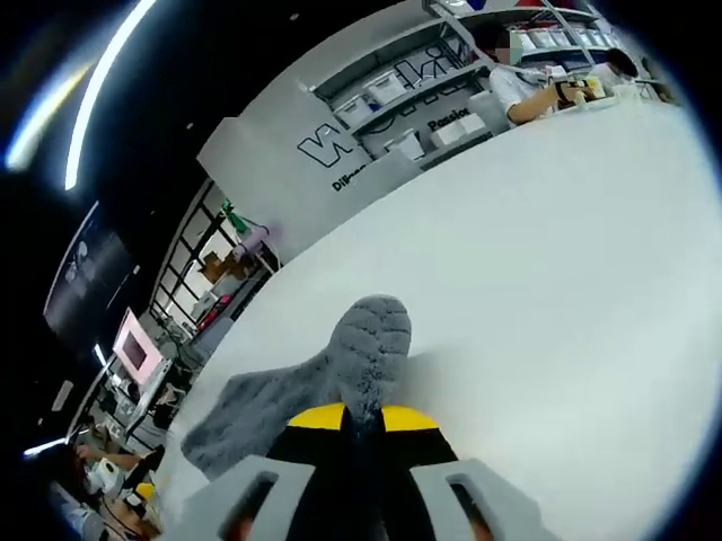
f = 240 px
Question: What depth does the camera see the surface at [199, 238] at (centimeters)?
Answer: 325.2

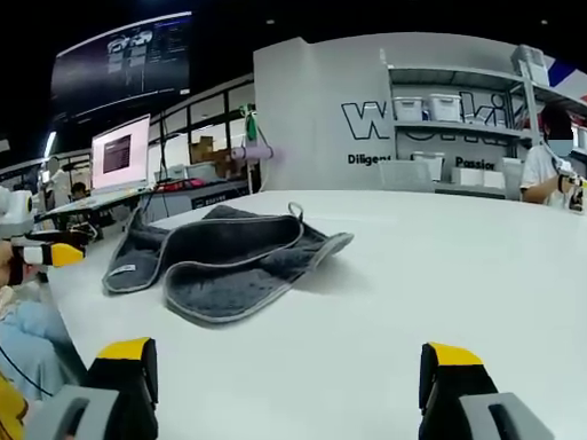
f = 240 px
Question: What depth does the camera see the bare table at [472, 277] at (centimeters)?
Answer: 25.6

